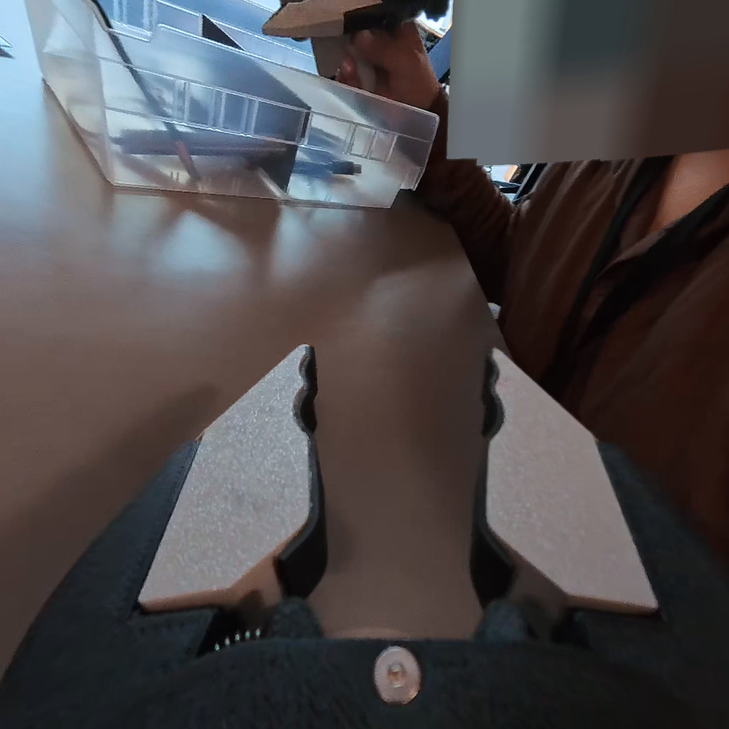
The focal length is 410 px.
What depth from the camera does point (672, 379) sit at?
0.823 ft

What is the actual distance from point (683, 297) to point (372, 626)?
27.3 cm

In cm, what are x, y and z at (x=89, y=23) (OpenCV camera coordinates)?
(-14.5, -18.2, 24.8)

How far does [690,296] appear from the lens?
9.90 inches

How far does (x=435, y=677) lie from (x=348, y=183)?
0.425 m

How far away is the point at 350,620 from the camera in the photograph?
15.3 centimetres

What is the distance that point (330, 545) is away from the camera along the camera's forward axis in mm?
172

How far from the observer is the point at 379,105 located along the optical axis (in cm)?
36.2

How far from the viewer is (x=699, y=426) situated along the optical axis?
0.236m

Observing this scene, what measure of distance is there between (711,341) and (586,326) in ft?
0.294

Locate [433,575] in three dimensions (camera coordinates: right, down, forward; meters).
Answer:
(0.032, 0.094, 0.177)

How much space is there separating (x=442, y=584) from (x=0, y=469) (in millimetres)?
174

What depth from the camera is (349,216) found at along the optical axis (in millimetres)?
418

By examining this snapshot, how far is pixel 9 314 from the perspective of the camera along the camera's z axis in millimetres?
207

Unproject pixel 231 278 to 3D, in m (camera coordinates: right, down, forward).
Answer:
(-0.084, -0.055, 0.282)

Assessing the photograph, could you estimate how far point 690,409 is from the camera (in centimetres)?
24.1
